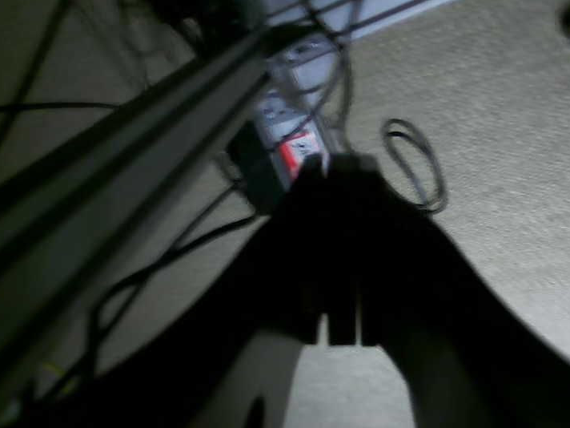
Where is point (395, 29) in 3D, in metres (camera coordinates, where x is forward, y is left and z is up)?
(0.566, -0.148, 0.246)

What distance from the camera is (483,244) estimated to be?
69.5 centimetres

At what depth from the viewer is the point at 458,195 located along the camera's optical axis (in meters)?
0.663

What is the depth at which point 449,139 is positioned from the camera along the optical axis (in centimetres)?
62.2

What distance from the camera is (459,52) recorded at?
562 mm

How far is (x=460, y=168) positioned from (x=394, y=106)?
0.143 m

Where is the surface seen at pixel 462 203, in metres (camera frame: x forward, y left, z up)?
(0.667, -0.284, 0.016)

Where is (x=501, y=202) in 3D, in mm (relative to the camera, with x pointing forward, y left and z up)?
(653, -344, 18)

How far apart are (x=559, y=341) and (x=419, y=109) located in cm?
53.1

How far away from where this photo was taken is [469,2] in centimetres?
53.1

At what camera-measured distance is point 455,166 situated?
64.0 cm

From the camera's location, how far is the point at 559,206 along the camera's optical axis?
0.636m

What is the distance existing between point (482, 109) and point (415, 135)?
101 millimetres

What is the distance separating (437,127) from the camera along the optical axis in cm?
61.8

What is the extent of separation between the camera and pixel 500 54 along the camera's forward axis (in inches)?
21.70

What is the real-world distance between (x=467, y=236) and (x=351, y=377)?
41.9 centimetres
